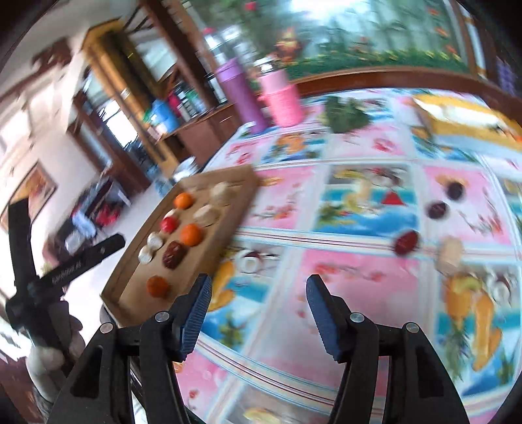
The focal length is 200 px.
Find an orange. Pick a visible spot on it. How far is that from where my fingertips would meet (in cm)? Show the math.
Where the fingertips would meet: pixel (259, 280), depth ≈ 12.9 cm
Orange: pixel (191, 236), depth ≈ 27.6 cm
Ahead = object depth - fingertip depth = 27.6 - 12.9 = 14.7 cm
Right of the fingertips ≈ -9.7 cm
Down from the fingertips ≈ -2.1 cm
Straight-line distance = √(ahead² + right² + down²) = √(14.7² + (-9.7)² + (-2.1)²) = 17.7 cm
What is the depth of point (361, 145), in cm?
28.9
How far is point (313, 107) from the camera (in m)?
0.477
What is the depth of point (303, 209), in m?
0.253
